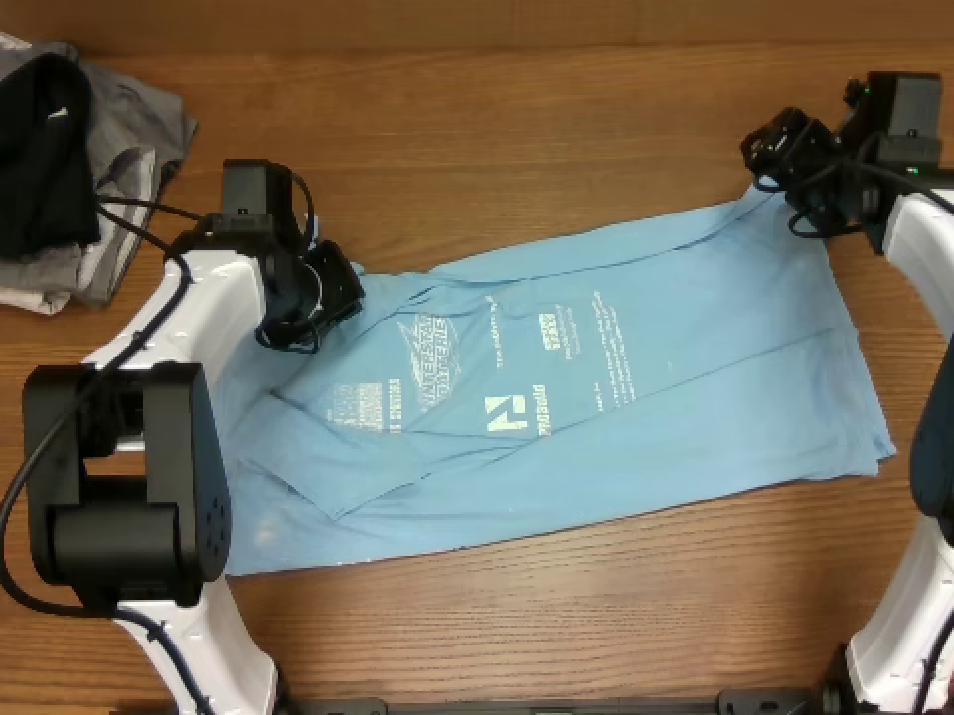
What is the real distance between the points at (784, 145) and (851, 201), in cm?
15.4
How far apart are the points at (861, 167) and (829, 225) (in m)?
0.10
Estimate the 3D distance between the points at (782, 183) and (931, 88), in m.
0.16
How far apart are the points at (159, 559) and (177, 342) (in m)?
0.13
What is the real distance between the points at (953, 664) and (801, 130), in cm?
47.2
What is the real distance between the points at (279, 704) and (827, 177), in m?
0.64
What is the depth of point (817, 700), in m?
0.72
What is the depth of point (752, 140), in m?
0.91
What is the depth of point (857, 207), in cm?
70.5
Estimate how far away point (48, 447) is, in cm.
48.4
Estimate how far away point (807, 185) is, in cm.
83.8
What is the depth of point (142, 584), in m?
0.50
